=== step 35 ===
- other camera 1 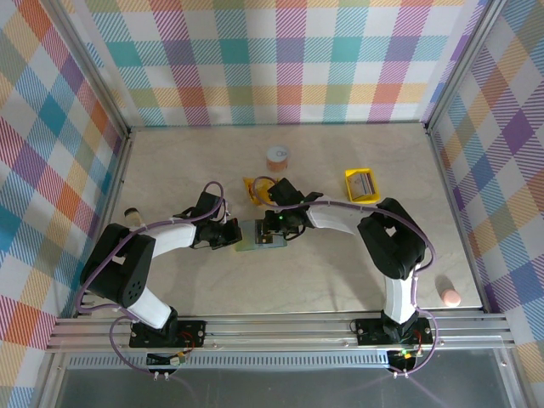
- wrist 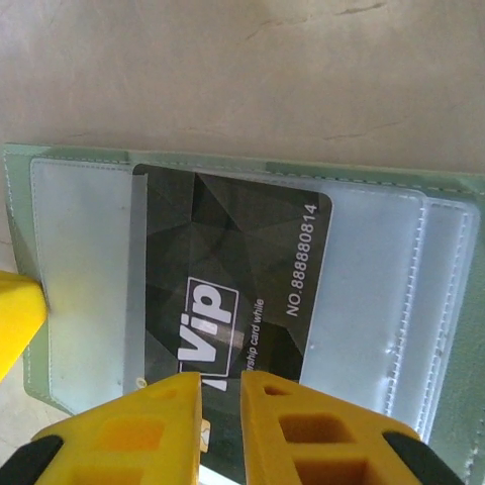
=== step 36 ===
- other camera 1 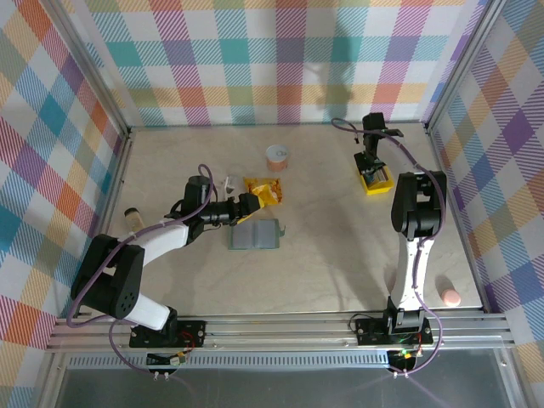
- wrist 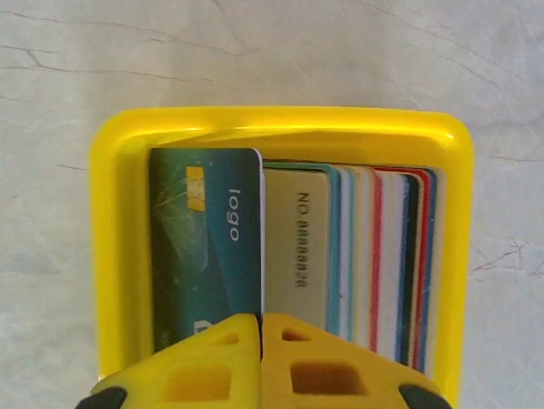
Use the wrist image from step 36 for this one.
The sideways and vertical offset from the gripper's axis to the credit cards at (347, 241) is 24 mm right and 5 mm up.
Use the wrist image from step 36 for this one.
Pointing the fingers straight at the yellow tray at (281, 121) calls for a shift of 7 mm right and 29 mm up.
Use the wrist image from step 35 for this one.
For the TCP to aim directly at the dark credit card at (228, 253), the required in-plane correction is 2 mm right and 26 mm up.
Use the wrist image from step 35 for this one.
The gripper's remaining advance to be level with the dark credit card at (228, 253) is 21 mm.
